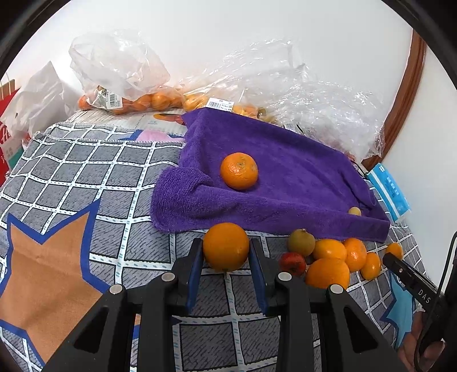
**Question:** Which half of the photo would a careless crop have to discard to lose the greenish fruit seen at (301, 242), right or left?
**Answer:** right

**Question:** For the part of the checked cloth seen at (86, 172) to be deleted by the crop, which half of the frame should be trimmed off, right or left?
**Answer:** left

